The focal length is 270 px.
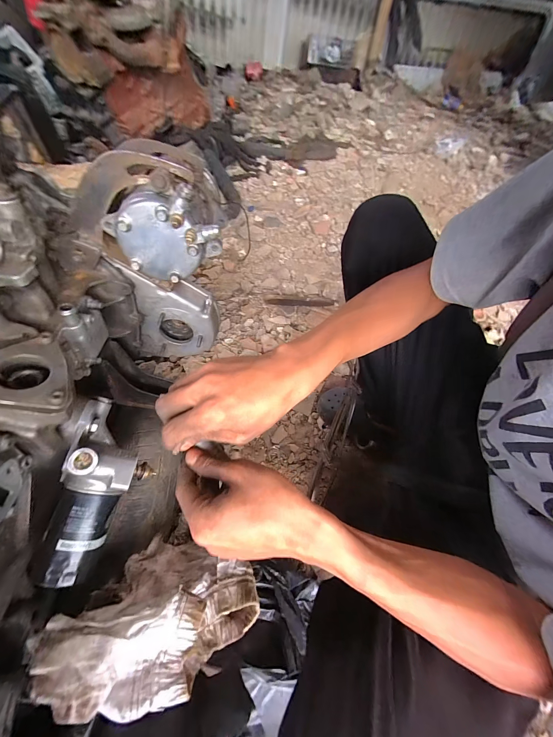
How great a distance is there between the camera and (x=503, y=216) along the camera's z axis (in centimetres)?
24.7

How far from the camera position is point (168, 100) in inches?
43.34

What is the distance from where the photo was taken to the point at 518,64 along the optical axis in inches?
57.54

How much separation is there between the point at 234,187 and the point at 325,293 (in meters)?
0.782

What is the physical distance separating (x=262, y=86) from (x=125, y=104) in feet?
4.187

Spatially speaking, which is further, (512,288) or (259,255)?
(259,255)

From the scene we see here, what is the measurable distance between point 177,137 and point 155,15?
32.0cm

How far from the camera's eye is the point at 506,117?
1475 mm

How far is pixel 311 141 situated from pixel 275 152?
0.687 ft

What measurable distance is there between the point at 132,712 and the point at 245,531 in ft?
1.047

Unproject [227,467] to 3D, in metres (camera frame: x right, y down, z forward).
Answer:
(-0.042, 0.086, 0.238)

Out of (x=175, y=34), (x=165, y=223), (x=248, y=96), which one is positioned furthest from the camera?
(x=248, y=96)

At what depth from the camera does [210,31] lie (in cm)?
176.1

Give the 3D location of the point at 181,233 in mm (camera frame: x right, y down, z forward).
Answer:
(-127, -181, 367)

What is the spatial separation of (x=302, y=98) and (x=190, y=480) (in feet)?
7.598

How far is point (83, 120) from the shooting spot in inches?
39.01

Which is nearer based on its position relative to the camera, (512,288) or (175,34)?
(512,288)

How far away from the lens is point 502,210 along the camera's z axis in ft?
0.823

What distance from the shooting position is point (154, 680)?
13.06 inches

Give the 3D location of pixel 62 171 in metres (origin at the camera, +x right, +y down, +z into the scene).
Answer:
(-0.696, -0.641, 0.891)

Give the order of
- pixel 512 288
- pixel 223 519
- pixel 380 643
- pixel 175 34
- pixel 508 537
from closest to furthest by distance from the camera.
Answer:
pixel 223 519, pixel 380 643, pixel 512 288, pixel 508 537, pixel 175 34

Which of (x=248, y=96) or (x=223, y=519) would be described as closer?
(x=223, y=519)

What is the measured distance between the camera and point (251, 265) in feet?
3.471
